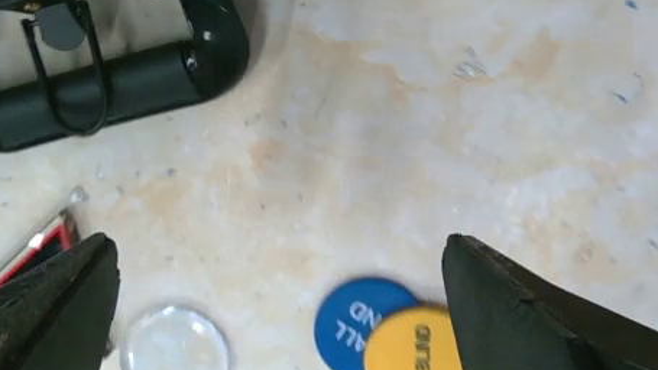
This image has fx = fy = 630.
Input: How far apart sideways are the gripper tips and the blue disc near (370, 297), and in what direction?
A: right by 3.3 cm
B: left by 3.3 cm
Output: A: right by 3.3 cm
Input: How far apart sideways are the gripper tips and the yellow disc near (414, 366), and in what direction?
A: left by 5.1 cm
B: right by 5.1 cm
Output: B: right by 5.1 cm
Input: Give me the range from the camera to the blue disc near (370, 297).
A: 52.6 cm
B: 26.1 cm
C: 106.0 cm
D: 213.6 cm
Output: B: 26.1 cm
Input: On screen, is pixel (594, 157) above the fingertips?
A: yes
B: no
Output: A: yes
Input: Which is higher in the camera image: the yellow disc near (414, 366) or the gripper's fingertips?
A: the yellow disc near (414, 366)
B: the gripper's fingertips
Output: B: the gripper's fingertips
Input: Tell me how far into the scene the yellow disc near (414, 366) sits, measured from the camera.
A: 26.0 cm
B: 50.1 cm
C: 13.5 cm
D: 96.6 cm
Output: A: 26.0 cm
